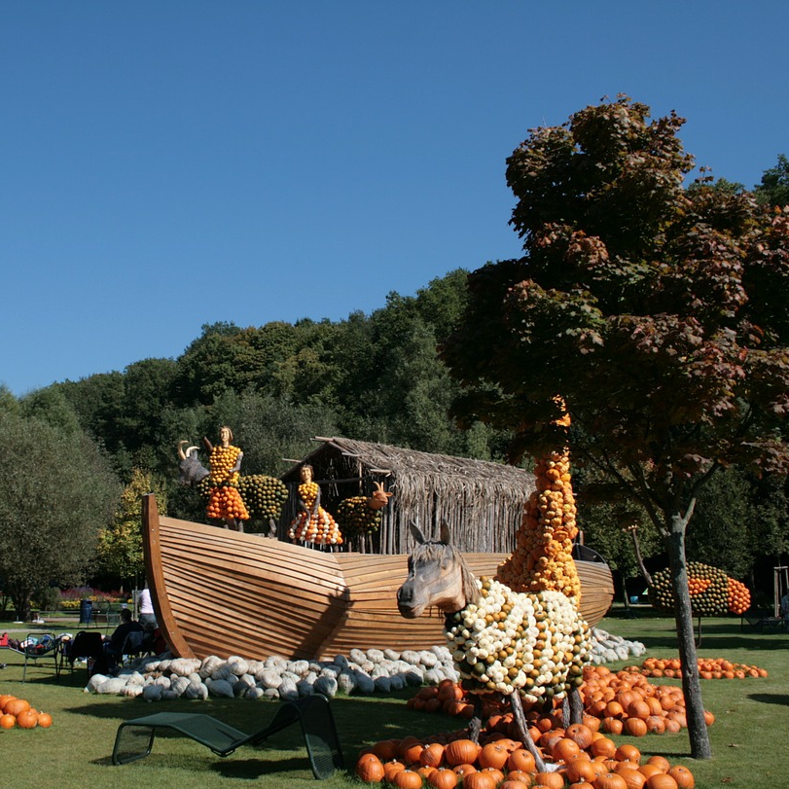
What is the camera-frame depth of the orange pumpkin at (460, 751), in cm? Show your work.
Edge pixels: (444, 750), (481, 750)
Real span across the view ≈ 29.0 cm
Span in the image = 481 − 444 = 37 px
Focal length ≈ 910 px
Depth = focal length × real span / span in the image = 910 × 29.0 / 37 = 713.2 cm
